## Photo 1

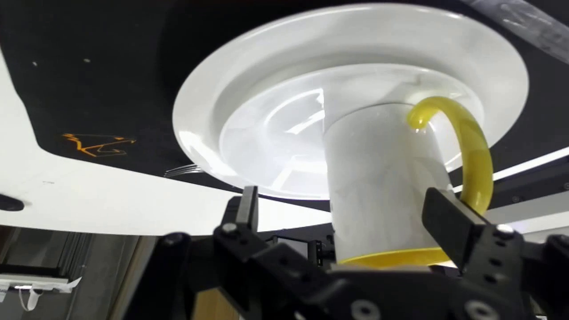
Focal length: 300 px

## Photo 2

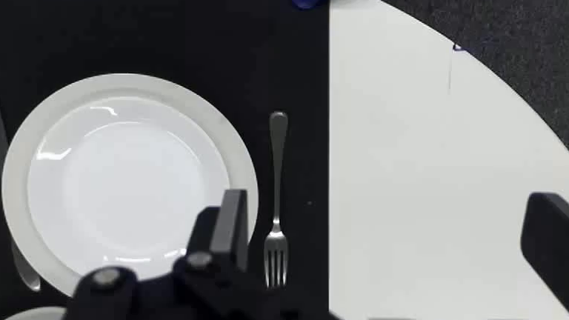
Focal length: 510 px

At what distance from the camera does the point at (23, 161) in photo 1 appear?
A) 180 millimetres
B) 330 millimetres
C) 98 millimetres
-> B
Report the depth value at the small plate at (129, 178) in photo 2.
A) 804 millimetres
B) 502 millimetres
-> B
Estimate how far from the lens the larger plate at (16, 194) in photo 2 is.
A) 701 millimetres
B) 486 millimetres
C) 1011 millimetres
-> B
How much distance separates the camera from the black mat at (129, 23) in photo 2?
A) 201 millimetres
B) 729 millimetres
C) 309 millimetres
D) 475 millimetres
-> D
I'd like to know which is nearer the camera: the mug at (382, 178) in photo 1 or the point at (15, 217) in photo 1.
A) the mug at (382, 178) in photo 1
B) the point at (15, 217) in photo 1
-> A
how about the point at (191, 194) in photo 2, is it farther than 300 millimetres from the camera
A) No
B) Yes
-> B
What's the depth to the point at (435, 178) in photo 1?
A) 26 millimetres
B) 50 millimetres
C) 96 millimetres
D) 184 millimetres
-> D
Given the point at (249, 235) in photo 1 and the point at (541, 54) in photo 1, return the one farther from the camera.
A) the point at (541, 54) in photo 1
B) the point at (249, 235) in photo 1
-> A
